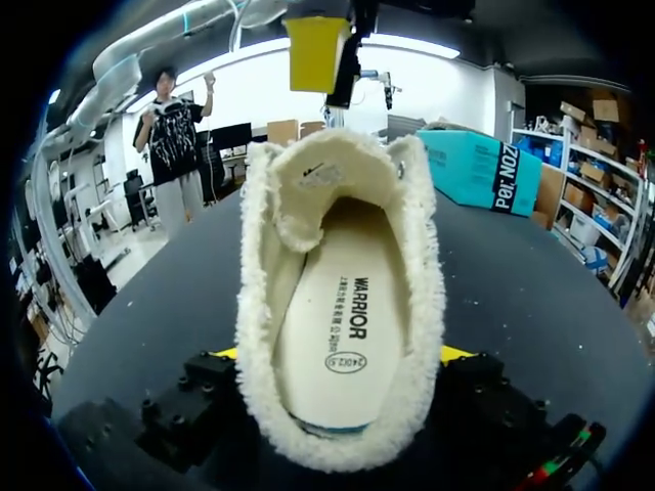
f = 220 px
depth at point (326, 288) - 11.5 cm
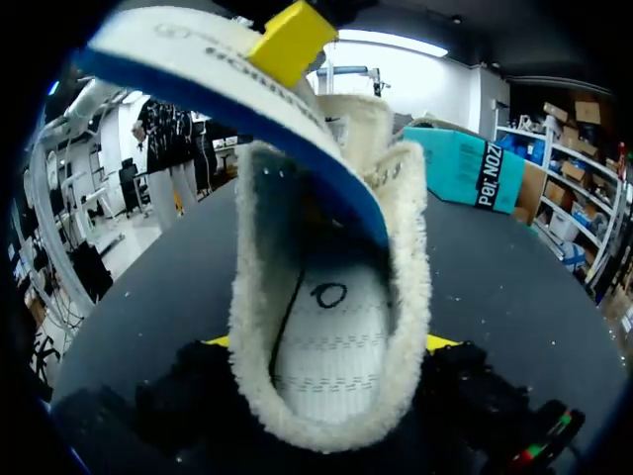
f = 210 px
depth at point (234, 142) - 252.6 cm
